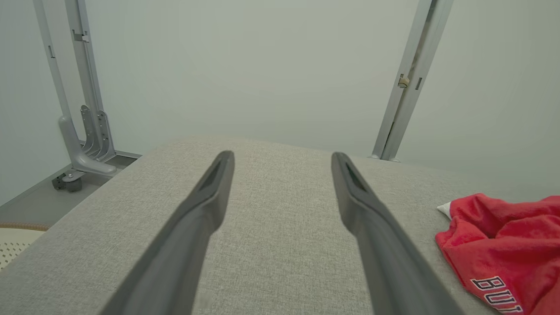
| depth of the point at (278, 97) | 30 inches |
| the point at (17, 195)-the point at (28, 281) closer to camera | the point at (28, 281) |
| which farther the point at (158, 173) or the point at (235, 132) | the point at (235, 132) |
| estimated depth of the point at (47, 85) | 27 inches |
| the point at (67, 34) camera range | 28 inches |
